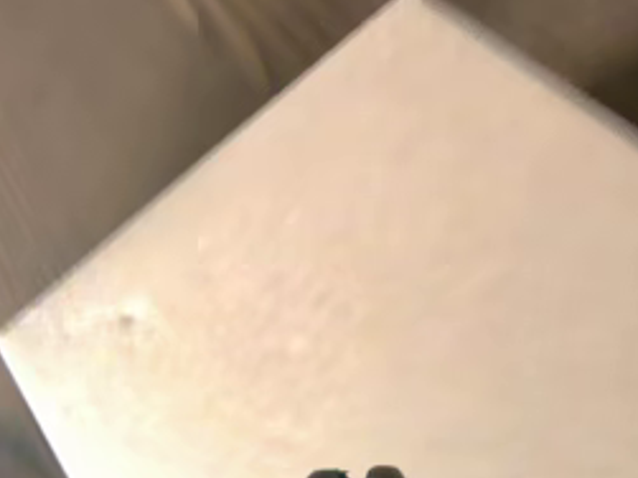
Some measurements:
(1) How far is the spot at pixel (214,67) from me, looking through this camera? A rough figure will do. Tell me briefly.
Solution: 37 cm from the camera.
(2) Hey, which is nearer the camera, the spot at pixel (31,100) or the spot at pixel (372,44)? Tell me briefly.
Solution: The spot at pixel (372,44) sits closer.
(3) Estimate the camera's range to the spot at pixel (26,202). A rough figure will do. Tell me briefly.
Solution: 42 cm or so.
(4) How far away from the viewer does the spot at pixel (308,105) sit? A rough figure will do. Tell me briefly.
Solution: I'd say 20 cm.
